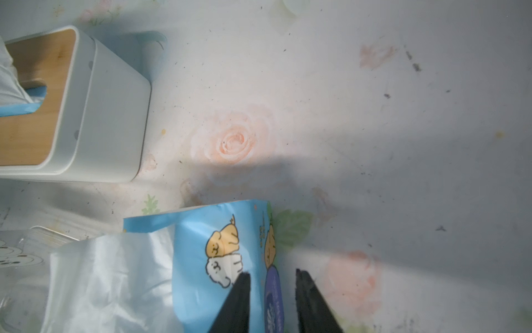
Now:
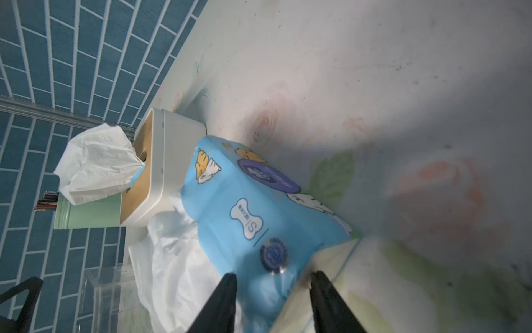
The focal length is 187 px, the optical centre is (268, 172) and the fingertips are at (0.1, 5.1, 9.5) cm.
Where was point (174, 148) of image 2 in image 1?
[103, 106]
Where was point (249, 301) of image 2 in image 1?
out of view
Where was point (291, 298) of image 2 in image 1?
out of view
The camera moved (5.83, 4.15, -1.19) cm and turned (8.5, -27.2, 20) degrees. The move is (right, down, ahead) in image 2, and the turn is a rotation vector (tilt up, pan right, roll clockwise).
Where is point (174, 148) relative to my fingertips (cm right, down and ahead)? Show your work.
In image 1: (103, 106)
Lens distortion: small
Corrected for the turn = (103, 106) rotated by (-8.5, 27.2, -20) degrees = (216, 179)
Shift in x = 216 - 174 = 42 px
Pixels from centre = 216 - 268 = -52 px
Depth = (focal length × move right - pixels from centre × move ahead) / shift = (187 × 5.83 - (-52) × (-1.19)) / 42 = (1090.21 - 61.88) / 42 = 1028.33 / 42 = 24.5 cm
Right of the camera ≈ -12.3 cm
Down from the camera ≈ -2.9 cm
Offset = (right, down, depth) - fingertips = (-12.3, -2.9, 24.5) - (0.1, 5.1, 9.5) = (-12.4, -8.0, 15.0) cm
Is that point where the fingertips would close? no
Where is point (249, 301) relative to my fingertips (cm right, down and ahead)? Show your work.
In image 1: out of view, so can't triangulate
Depth by eye ≈ 8.1 cm
Right of the camera ≈ -0.8 cm
Down from the camera ≈ 5.2 cm
Offset = (right, down, depth) - fingertips = (-0.8, 5.2, 8.1) - (0.1, 5.1, 9.5) = (-0.9, 0.1, -1.4) cm
Is that point where the fingertips would close? yes
